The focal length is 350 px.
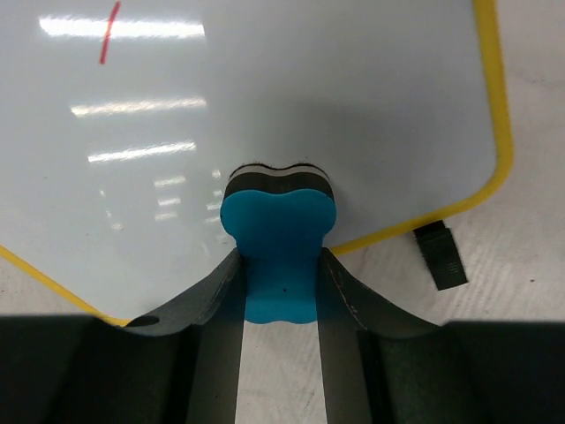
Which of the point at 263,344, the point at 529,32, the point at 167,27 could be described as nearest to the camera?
the point at 167,27

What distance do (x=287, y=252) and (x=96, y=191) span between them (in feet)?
0.272

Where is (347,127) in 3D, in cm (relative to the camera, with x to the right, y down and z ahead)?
(2.3, -3.2, 12.2)

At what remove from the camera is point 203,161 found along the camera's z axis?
0.132 m

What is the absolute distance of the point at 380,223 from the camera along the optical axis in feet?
0.475

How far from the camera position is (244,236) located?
13.3 centimetres

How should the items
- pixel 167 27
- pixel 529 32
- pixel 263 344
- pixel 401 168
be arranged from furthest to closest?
1. pixel 263 344
2. pixel 529 32
3. pixel 401 168
4. pixel 167 27

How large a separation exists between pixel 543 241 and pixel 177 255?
0.165 meters

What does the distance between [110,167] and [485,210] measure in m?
0.165

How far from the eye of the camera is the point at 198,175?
136 mm

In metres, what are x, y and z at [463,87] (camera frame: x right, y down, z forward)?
(0.060, -0.043, 0.113)

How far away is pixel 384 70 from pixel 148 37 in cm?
7.6

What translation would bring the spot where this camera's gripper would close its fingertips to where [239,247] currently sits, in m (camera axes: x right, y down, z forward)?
(-0.016, -0.005, -0.014)

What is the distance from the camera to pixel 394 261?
0.172 metres

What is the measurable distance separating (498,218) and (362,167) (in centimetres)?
7.6

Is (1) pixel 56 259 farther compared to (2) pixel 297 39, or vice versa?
(1) pixel 56 259

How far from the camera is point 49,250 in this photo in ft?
0.529

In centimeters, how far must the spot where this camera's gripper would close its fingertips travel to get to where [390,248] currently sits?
6.0

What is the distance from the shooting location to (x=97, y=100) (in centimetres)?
12.0

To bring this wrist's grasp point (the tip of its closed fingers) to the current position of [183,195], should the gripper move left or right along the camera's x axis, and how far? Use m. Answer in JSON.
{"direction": "left", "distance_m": 0.040}

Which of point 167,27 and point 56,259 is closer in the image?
point 167,27

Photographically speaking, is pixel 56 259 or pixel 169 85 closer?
pixel 169 85

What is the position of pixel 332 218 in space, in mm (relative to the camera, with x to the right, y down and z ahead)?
(18, 1, 128)

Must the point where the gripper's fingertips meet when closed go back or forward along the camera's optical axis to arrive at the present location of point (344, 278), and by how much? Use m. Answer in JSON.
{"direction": "back", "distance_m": 0.043}

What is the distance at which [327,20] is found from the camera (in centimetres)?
10.4

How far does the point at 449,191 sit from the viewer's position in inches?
5.31

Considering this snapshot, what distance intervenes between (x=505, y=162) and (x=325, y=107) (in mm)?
77
